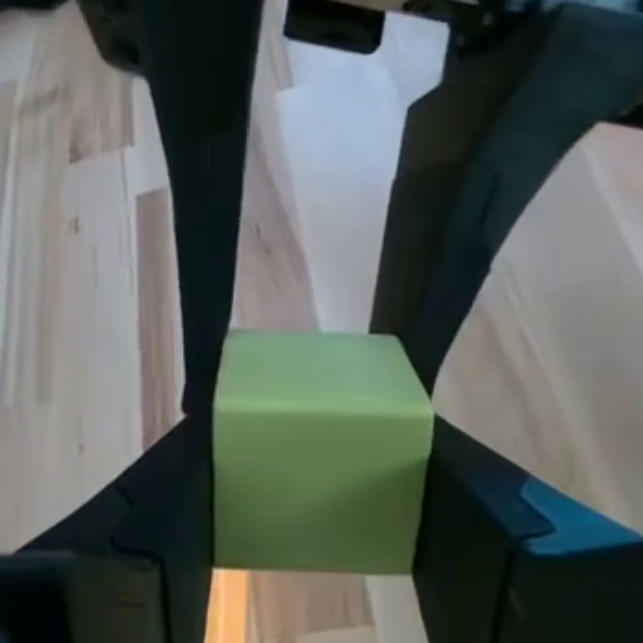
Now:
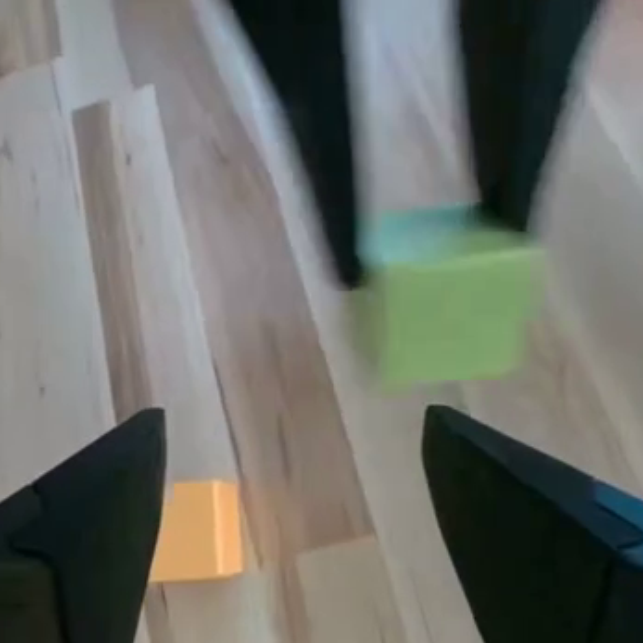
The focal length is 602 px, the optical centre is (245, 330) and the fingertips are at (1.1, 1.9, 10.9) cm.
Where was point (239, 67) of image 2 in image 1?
[291, 168]
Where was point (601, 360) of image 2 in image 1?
[607, 473]
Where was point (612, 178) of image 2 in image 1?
[632, 300]
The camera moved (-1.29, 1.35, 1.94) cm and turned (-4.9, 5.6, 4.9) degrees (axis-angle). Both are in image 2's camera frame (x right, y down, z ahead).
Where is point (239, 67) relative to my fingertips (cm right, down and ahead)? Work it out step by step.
In image 1: (291, 168)
Lens distortion: small
Corrected for the turn = (291, 168) rotated by (4.9, -5.6, -4.9) degrees = (216, 111)
Shift in y = 111 - 67 = 44 px
Pixels from centre = 111 - 330 = -219 px
Depth = (focal length * move down - pixels from centre * move ahead) / shift = (602 * 1.35 - (-219) * 1.94) / 44 = (812.7 - (-424.86)) / 44 = 1237.56 / 44 = 28.1 cm
Right of the camera = (x - centre x) * depth / focal length = (239 - 245) * 28.1 / 602 = -0.3 cm
Down from the camera = (y - centre y) * depth / focal length = (67 - 330) * 28.1 / 602 = -12.3 cm
From the fingertips = (right, down, depth) - fingertips = (-0.3, -12.3, 28.1) - (1.1, 1.9, 10.9) = (-1.4, -14.2, 17.2) cm
Is that point where the fingertips would close? no
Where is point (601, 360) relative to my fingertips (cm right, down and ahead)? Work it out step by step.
In image 1: (607, 473)
Lens distortion: small
Corrected for the turn = (607, 473) rotated by (4.9, -5.6, -4.9) degrees = (535, 387)
Shift in x = 535 - 601 = -66 px
Pixels from centre = 535 - 245 = 290 px
Depth = (focal length * move right - pixels from centre * move ahead) / shift = (602 * (-1.29) - 290 * 1.94) / (-66) = (-776.58 - 562.6) / (-66) = -1339.18 / (-66) = 20.3 cm
Right of the camera = (x - centre x) * depth / focal length = (601 - 245) * 20.3 / 602 = 12.0 cm
Down from the camera = (y - centre y) * depth / focal length = (360 - 330) * 20.3 / 602 = 1.0 cm
From the fingertips = (right, down, depth) - fingertips = (12.0, 1.0, 20.3) - (1.1, 1.9, 10.9) = (10.9, -0.9, 9.4) cm
Is that point where the fingertips would close? no
